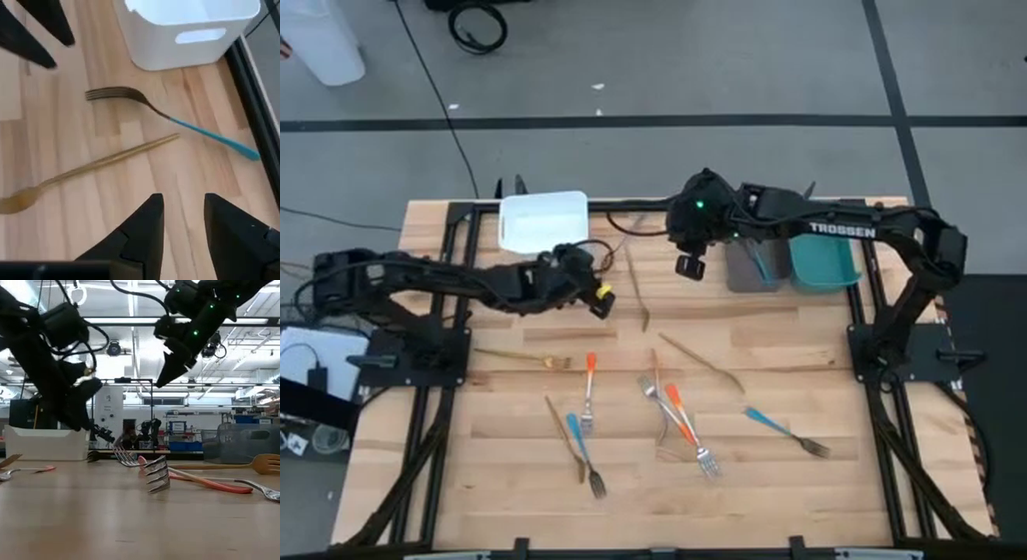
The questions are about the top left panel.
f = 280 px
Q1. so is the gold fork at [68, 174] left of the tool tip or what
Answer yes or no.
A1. Yes

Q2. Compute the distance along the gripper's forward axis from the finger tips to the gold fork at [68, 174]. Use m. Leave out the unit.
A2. 0.151

